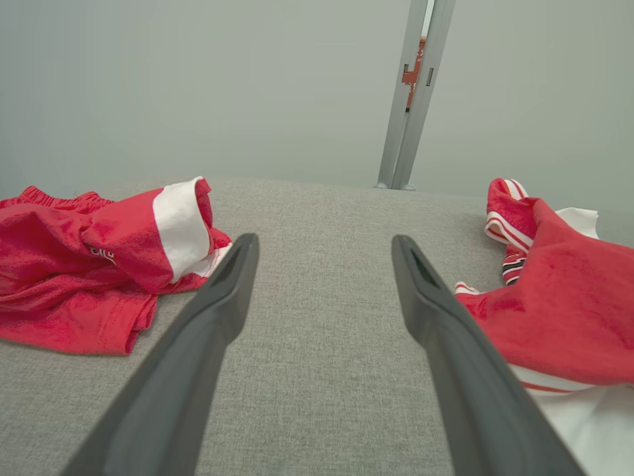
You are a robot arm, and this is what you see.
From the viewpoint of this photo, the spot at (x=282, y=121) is 68.3 centimeters away.
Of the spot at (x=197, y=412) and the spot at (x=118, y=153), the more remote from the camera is the spot at (x=118, y=153).
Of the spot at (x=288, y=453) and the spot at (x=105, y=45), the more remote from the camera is the spot at (x=105, y=45).
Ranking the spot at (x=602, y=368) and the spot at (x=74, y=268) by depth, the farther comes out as the spot at (x=74, y=268).
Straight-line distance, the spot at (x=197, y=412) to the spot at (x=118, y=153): 80.7 centimeters.
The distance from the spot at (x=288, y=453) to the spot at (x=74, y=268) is 18.8 centimeters.
